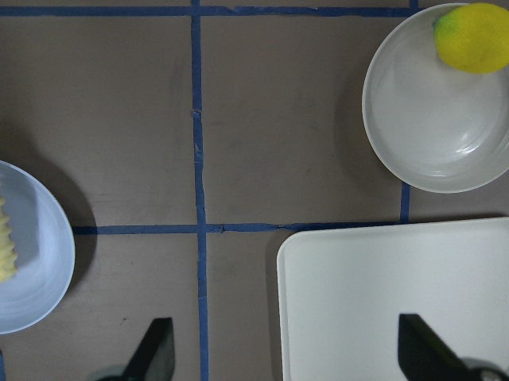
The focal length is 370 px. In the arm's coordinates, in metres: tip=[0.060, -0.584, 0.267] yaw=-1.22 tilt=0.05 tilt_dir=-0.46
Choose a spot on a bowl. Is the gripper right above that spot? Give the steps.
Bowl: at (429, 120)
Going straight down, the gripper lands at: (258, 222)
Gap right in the image ≈ 0.195 m
Gap up in the image ≈ 0.113 m
Image right, in the arm's axes = (cos(yaw), sin(yaw)) = (cos(-1.22), sin(-1.22)) = (0.344, -0.939)
Image up, in the arm's axes = (-sin(yaw), cos(yaw)) = (0.939, 0.344)
Move = gap right · image right + gap up · image up = 0.195 · (0.344, -0.939) + 0.113 · (0.939, 0.344) = (0.173, -0.144) m
New position = tip + move = (0.060, -0.584) + (0.173, -0.144) = (0.233, -0.728) m
Length of the move = √(0.173² + (-0.144)²) = 0.225 m
Lined up (within 0.02 m)? 0.225 ≥ 0.02, so no
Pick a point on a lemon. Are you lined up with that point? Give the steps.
Lemon: at (475, 36)
Going straight down, the gripper lands at: (258, 222)
Gap right in the image ≈ 0.209 m
Gap up in the image ≈ 0.187 m
Image right, in the arm's axes = (cos(yaw), sin(yaw)) = (cos(-1.22), sin(-1.22)) = (0.344, -0.939)
Image up, in the arm's axes = (-sin(yaw), cos(yaw)) = (0.939, 0.344)
Move = gap right · image right + gap up · image up = 0.209 · (0.344, -0.939) + 0.187 · (0.939, 0.344) = (0.247, -0.132) m
New position = tip + move = (0.060, -0.584) + (0.247, -0.132) = (0.307, -0.716) m
Length of the move = √(0.247² + (-0.132)²) = 0.280 m
Lined up (within 0.02 m)? 0.280 ≥ 0.02, so no
